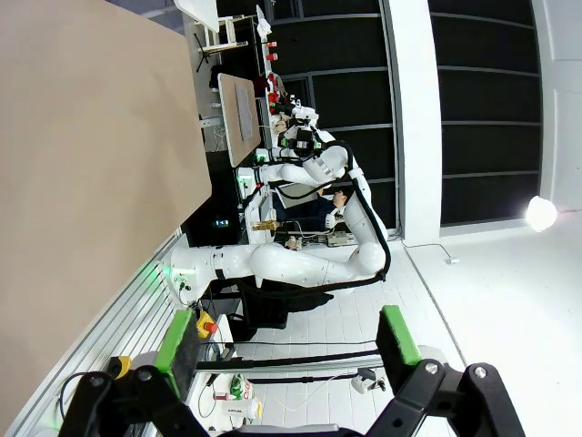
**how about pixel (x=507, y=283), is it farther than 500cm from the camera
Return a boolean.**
false

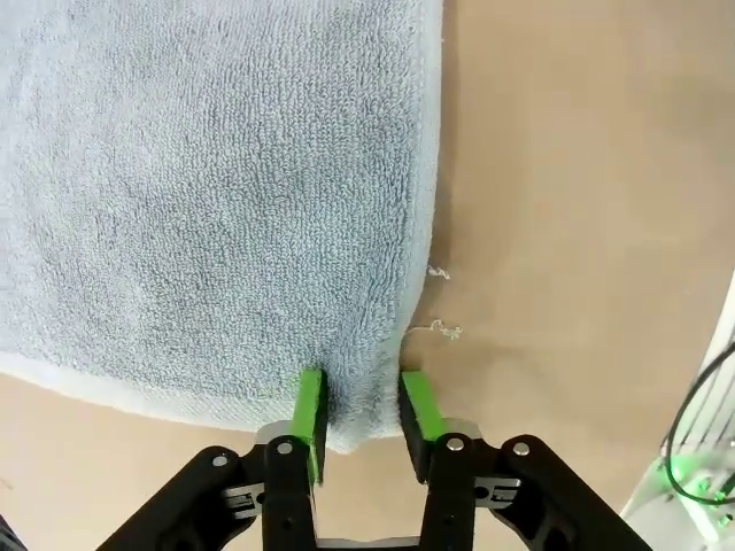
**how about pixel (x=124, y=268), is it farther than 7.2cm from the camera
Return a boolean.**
true

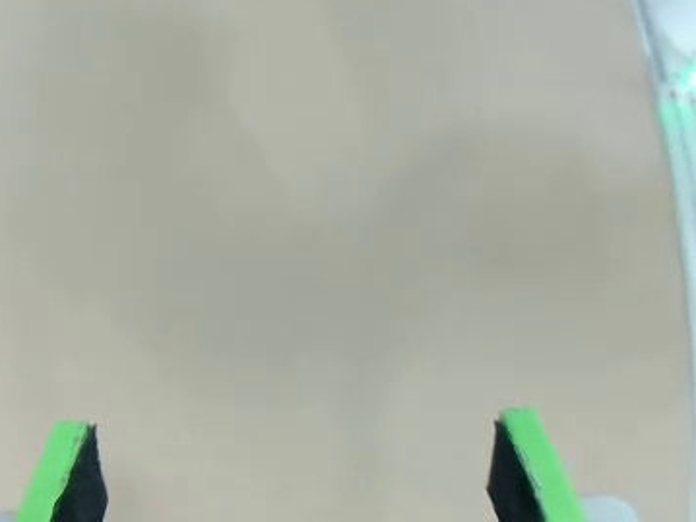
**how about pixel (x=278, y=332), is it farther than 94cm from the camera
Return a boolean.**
false

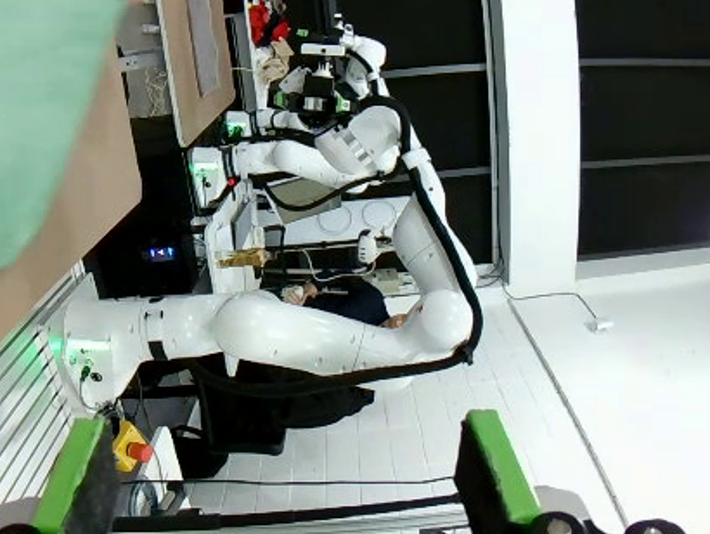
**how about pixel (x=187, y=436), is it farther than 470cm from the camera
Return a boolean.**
false

